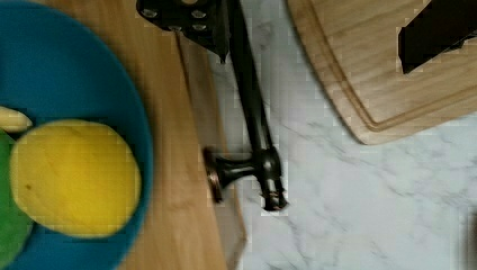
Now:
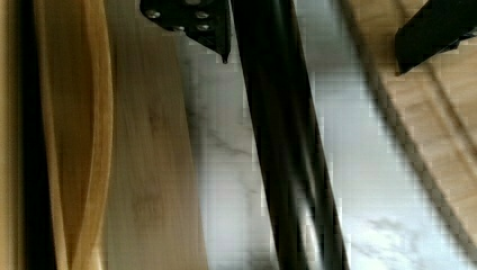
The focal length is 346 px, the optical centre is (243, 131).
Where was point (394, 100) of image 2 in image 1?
[315, 66]
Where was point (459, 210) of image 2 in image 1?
[343, 114]
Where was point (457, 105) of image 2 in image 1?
[343, 67]
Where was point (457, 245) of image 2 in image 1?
[346, 132]
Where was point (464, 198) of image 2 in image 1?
[345, 109]
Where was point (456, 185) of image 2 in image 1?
[342, 103]
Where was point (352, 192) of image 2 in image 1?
[299, 110]
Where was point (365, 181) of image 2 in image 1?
[304, 105]
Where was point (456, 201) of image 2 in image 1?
[341, 110]
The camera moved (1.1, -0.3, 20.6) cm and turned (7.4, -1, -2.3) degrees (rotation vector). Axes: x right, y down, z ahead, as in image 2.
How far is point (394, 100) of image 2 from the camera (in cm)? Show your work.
Same point in image 1: (315, 66)
Lens distortion: small
With the camera's turn undone = (315, 66) rotated by (-7.4, 1, 2.3) degrees = (322, 114)
Parallax in x = 322 - 394 = -72 px
Pixels from centre = 322 - 243 = 79 px
Depth = (focal length · move right - pixels from centre · move ahead) / parallax = (346 · 1.1 - 79 · 20.6) / (-72) = (380.6 - 1627.4) / (-72) = -1246.8 / (-72) = 17.3 cm
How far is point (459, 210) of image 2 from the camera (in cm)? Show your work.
Same point in image 1: (343, 114)
Lens distortion: small
With the camera's turn undone = (343, 114) rotated by (-7.4, 1, 2.3) degrees = (350, 163)
Parallax in x = 350 - 459 = -109 px
Pixels from centre = 350 - 243 = 107 px
Depth = (focal length · move right - pixels from centre · move ahead) / parallax = (346 · 1.1 - 107 · 20.6) / (-109) = (380.6 - 2204.2) / (-109) = -1823.6 / (-109) = 16.7 cm
